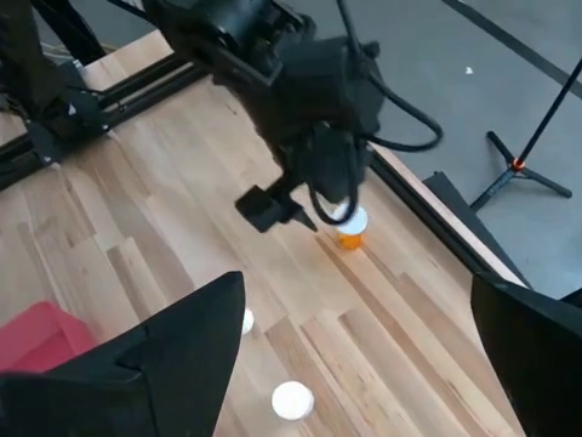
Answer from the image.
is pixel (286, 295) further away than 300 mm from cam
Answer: yes
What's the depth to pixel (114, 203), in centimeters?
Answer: ~66.4 cm
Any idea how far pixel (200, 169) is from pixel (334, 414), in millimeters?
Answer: ~424 mm
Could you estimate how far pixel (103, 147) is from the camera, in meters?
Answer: ~0.721 m
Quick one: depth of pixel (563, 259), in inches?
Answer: ~51.5 in
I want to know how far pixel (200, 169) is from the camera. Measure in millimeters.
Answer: ~669 mm
